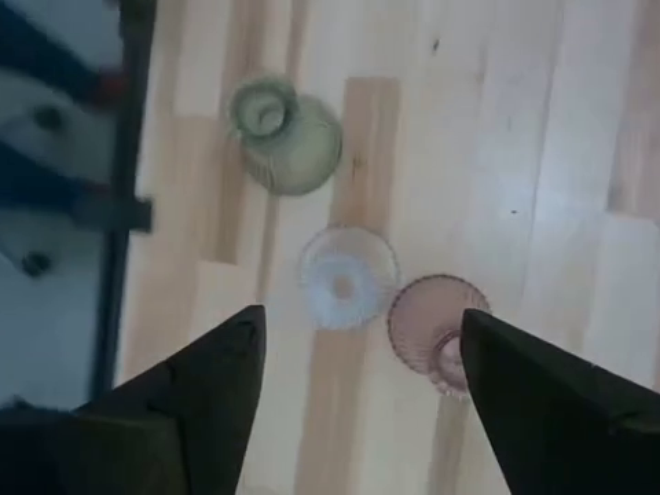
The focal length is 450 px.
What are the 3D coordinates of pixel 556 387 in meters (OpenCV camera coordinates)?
(0.035, 0.022, 0.069)

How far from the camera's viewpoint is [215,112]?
0.31 meters

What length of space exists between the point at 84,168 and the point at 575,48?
34.2 centimetres

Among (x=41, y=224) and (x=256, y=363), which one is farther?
(x=41, y=224)

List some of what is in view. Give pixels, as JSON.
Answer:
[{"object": "greenish glass holder", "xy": [285, 138]}]

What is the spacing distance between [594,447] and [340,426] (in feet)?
0.86

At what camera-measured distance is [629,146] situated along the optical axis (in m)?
0.28

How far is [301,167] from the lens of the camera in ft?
0.98

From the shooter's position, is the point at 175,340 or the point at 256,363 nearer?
the point at 256,363

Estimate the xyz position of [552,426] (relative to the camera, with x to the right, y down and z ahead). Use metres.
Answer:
(0.035, 0.029, 0.071)

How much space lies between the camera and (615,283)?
0.936 ft

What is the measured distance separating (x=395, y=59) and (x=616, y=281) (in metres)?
0.20

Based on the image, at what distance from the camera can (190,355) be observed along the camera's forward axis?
0.251ft

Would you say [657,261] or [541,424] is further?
[657,261]

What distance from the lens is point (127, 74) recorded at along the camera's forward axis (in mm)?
315

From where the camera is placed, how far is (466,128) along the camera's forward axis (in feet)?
0.96

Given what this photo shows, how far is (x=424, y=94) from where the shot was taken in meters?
0.29
